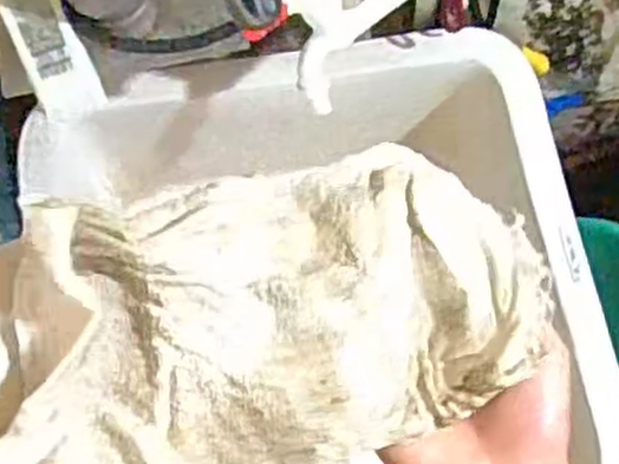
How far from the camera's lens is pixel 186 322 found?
35.7cm

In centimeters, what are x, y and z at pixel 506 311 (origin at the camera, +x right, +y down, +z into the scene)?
(9.1, 3.6, 40.5)

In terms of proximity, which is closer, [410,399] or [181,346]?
[181,346]

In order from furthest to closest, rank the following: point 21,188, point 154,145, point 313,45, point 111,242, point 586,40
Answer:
point 586,40 > point 154,145 > point 21,188 > point 313,45 > point 111,242

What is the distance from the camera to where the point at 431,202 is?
0.423m

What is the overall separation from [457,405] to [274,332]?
3.79 inches

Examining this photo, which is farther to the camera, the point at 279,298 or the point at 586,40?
the point at 586,40

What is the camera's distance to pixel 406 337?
393 mm

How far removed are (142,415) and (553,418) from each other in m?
0.187

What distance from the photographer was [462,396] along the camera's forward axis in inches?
15.63

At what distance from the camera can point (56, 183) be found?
777 millimetres

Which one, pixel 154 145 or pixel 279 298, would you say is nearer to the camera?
pixel 279 298

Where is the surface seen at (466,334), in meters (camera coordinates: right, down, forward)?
(0.073, 0.048, 0.410)

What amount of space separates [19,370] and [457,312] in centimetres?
19.2

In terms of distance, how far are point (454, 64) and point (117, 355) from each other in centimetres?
51.9

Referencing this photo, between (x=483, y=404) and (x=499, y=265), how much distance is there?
0.216 feet

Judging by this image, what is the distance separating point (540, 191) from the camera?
2.482 feet

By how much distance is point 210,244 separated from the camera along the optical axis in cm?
36.2

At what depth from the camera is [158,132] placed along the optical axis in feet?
2.693

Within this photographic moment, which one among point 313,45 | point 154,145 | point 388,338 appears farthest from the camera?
point 154,145

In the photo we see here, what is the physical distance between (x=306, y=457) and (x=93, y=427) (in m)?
0.088

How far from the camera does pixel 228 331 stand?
36.5 centimetres

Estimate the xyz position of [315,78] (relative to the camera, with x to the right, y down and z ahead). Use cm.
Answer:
(0.5, -11.5, 67.3)
